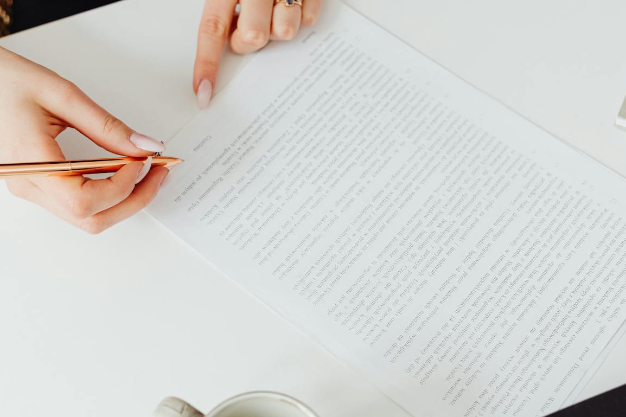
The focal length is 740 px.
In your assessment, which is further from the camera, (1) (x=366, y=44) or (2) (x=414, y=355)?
(1) (x=366, y=44)

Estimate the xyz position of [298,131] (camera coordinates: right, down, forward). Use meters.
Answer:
(-0.01, -0.07, 0.66)

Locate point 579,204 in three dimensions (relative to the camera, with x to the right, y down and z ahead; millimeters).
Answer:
(223, -4, 630)

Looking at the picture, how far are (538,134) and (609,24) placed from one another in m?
0.15

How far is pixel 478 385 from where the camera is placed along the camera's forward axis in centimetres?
55

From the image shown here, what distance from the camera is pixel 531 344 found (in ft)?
1.86

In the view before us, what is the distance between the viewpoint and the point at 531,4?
0.73 m

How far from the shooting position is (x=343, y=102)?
26.5 inches

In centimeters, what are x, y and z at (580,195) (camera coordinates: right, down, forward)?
(23, -1, 63)

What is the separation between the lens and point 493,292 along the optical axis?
586mm

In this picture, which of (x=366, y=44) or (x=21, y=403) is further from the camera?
(x=366, y=44)

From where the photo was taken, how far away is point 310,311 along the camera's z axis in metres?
0.57

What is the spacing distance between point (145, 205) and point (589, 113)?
403 mm

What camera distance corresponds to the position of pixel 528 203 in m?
0.63

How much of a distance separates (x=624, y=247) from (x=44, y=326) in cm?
47

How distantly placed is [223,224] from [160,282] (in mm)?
70

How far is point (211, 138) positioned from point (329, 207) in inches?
4.9

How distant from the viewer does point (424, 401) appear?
1.79ft

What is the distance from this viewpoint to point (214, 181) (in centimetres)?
63

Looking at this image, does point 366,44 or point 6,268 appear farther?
point 366,44

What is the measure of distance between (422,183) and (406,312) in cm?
12
